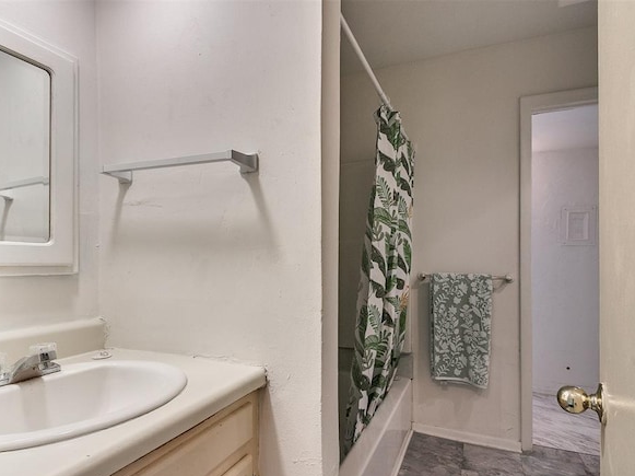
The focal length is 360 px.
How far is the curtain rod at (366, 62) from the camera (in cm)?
146.1
